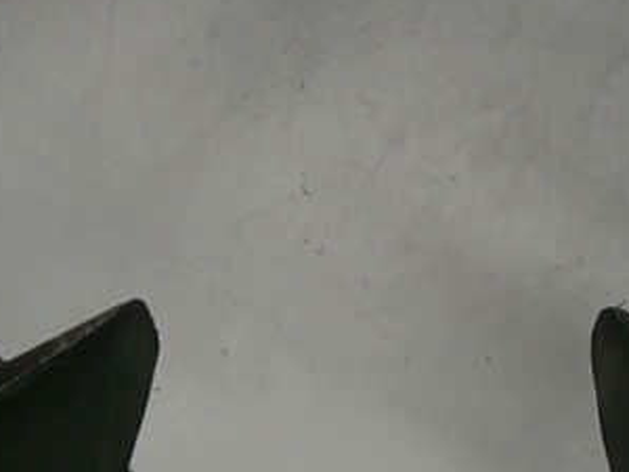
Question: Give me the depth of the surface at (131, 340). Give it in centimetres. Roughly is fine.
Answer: Roughly 14 cm from the viewpoint.

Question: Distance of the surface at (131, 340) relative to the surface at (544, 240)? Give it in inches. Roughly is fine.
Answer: Around 10 in.

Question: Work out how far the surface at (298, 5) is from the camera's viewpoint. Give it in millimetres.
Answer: 443 mm or so.

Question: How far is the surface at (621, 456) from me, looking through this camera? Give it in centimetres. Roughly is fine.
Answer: Its depth is about 13 cm.

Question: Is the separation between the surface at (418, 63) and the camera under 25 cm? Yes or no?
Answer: No.

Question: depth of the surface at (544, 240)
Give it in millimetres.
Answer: Around 357 mm.

